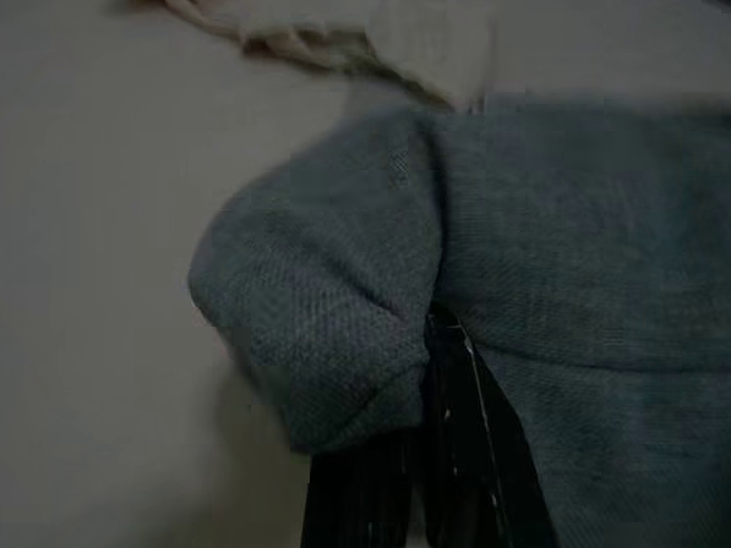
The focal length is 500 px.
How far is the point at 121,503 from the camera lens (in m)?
0.298

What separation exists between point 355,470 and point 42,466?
1.039ft

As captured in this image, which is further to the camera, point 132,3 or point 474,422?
point 132,3

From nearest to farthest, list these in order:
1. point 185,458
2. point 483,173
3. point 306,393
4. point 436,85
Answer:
point 306,393
point 483,173
point 185,458
point 436,85

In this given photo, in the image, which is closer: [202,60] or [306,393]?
[306,393]

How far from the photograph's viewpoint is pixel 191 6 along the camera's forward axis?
1.978 feet

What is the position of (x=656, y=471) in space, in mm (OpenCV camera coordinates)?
(57, 38, 96)

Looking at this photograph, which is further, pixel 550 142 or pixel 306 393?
pixel 550 142

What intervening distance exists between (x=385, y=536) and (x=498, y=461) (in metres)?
0.018

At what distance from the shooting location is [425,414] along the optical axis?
2.96 inches

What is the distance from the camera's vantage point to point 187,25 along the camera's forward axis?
582 mm

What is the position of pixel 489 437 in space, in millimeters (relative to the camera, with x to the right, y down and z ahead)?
(17, 23, 70)

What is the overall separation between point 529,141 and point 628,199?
2.6 centimetres

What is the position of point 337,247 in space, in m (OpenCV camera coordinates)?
(-0.004, -0.004, 0.080)

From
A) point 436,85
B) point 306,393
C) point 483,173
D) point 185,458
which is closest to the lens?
point 306,393

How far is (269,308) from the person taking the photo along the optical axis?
7.2 centimetres

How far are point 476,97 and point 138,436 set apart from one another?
1.584ft

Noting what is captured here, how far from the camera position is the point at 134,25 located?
22.54 inches

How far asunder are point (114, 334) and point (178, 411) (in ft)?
0.246

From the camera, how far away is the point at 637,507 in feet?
0.318

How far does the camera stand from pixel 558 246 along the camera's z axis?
0.101 meters

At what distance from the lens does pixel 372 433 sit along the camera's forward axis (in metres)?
0.069

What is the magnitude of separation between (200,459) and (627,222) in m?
0.290
